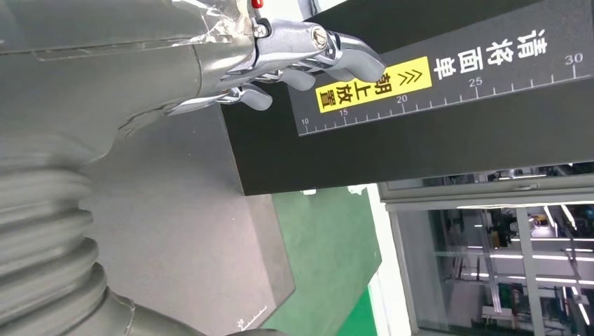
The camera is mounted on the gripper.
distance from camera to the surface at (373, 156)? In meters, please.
Approximately 0.219 meters.

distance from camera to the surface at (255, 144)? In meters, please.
Approximately 0.279 meters.

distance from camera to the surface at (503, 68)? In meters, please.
Approximately 0.165 meters.

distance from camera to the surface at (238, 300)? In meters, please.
Approximately 0.284 meters.

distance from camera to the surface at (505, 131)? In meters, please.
Approximately 0.172 meters.

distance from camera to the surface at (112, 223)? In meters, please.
Approximately 0.199 meters.

